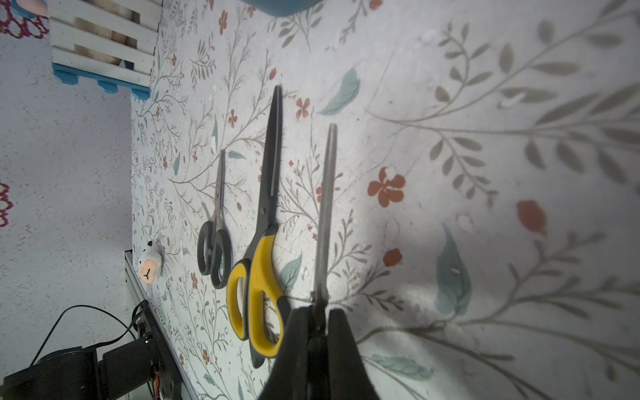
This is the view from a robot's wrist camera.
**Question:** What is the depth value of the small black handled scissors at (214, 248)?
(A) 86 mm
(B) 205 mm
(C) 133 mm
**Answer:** (B)

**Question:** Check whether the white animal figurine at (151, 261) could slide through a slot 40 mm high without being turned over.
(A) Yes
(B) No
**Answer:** (A)

